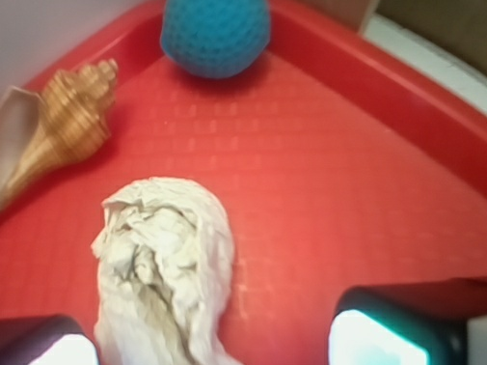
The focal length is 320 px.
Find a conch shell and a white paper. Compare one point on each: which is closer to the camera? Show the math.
Conch shell: at (43, 132), depth ≈ 10.5 cm
White paper: at (164, 246), depth ≈ 8.1 cm
Compare the depths: 8.1 < 10.5
Closer: white paper
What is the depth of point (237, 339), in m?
0.10
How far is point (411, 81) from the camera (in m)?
0.11
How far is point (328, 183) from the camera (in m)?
0.12
